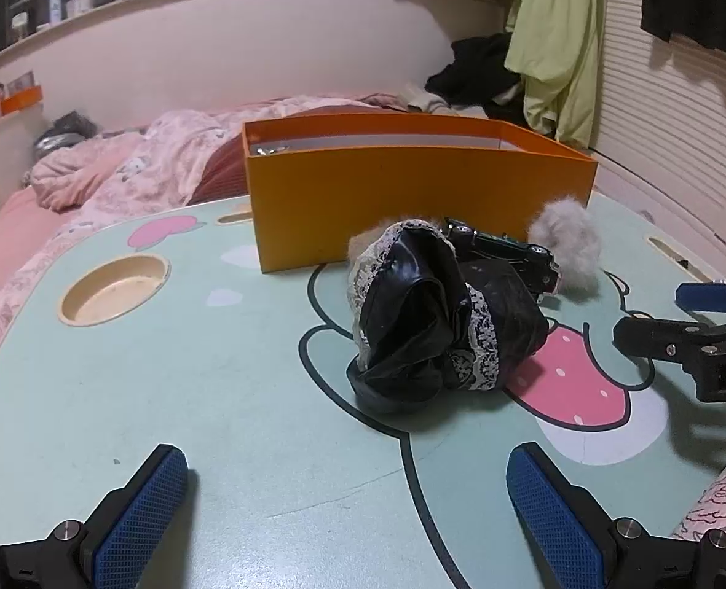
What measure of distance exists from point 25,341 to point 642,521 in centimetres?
30.6

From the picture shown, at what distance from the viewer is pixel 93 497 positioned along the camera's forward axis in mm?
91

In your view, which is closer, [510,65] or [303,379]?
[303,379]

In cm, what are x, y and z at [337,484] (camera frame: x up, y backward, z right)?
(-5.9, -10.6, -0.8)

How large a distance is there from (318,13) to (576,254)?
1.292 m

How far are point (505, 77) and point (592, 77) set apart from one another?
33.3cm

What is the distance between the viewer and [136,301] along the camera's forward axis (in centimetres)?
18.9

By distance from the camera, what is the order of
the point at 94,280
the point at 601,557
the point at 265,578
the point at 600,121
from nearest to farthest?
the point at 601,557
the point at 265,578
the point at 94,280
the point at 600,121

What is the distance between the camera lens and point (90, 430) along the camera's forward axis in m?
0.113

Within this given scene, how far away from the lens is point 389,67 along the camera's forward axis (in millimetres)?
1218

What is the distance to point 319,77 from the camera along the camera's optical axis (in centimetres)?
118.1

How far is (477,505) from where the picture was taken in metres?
0.100

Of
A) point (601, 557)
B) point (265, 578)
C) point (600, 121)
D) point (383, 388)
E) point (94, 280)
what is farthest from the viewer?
point (600, 121)

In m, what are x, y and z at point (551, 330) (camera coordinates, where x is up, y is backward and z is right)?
(-0.016, -0.171, 0.094)

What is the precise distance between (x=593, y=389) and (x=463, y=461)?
0.073 metres

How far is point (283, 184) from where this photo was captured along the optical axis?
0.184 m

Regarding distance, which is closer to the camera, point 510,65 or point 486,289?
point 486,289

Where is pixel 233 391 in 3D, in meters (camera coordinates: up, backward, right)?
(-0.037, -0.136, -0.050)

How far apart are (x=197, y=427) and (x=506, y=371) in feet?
0.375

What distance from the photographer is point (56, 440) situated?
106 millimetres

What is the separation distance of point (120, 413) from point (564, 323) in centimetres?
21.0

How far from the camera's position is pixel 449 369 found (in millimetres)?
126

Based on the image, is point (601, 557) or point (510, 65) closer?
point (601, 557)
